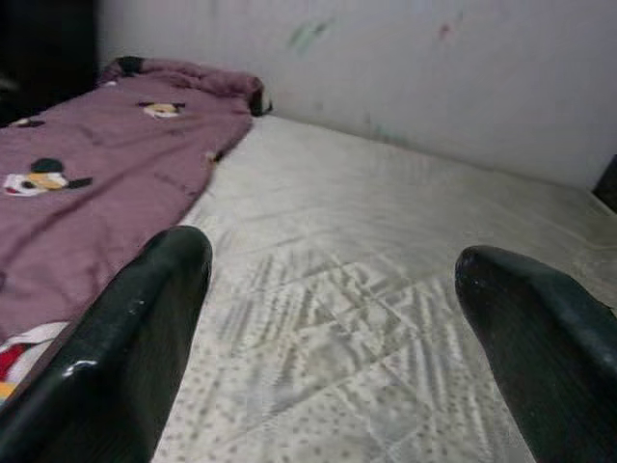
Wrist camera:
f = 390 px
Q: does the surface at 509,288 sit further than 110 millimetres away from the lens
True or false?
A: false
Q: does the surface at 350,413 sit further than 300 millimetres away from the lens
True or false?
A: true
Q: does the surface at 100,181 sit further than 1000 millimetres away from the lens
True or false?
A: false
